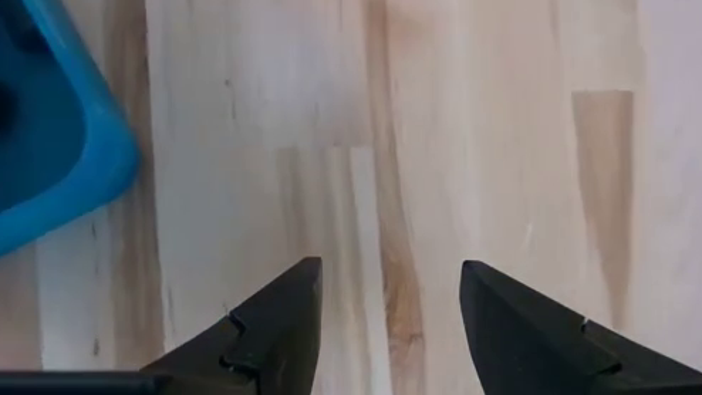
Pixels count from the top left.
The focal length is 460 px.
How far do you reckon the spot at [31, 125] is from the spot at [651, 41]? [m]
0.274 m
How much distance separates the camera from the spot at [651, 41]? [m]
0.216 m
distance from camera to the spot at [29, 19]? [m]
0.171 m
